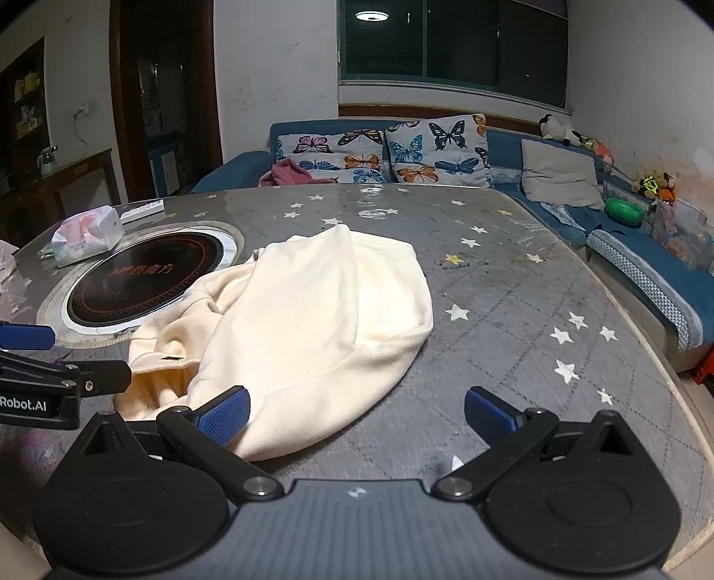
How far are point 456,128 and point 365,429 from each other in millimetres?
1923

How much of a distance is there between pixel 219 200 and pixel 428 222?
39.5cm

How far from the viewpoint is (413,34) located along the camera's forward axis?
1972 mm

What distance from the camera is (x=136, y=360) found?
0.665 ft

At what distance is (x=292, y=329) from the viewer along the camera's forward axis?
227 millimetres

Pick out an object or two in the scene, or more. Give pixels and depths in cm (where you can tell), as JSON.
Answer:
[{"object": "dark window", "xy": [450, 40]}, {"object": "plain grey cushion", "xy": [560, 176], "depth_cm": 169.4}, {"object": "rumpled pink cloth", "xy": [290, 174], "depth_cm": 153.4}, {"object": "blue sofa", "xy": [660, 272]}]

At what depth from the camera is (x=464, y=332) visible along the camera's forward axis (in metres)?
0.266

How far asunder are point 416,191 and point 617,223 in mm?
1607

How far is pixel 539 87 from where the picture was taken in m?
2.144

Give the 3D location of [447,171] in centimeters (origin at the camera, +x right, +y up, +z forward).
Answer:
(51.8, 78.0, 172.2)

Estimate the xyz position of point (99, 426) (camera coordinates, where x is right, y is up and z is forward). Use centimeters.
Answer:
(-6.8, -3.1, 6.4)

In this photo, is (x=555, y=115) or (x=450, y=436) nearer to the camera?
(x=450, y=436)

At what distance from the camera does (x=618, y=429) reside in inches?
2.57

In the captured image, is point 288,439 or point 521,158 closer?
point 288,439

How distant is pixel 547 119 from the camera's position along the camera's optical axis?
69.48 inches

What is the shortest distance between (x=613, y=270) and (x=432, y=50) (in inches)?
86.67

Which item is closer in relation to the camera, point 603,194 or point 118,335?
point 118,335

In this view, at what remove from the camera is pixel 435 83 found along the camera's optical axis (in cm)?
207.9
